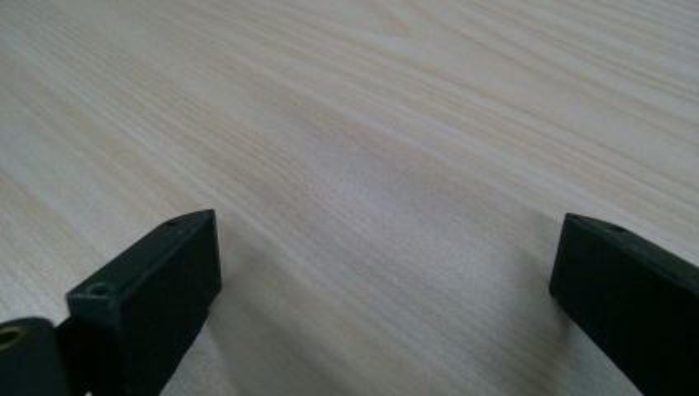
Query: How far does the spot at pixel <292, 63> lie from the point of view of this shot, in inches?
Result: Approx. 5.5 in
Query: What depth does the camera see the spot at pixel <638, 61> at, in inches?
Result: Approx. 5.5 in
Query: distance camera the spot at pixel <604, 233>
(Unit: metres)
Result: Approx. 0.068 m
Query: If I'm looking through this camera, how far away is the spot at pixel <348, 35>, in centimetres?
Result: Approx. 14.7 cm
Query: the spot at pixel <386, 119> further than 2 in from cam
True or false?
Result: True
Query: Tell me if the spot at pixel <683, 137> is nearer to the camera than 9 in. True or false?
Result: True
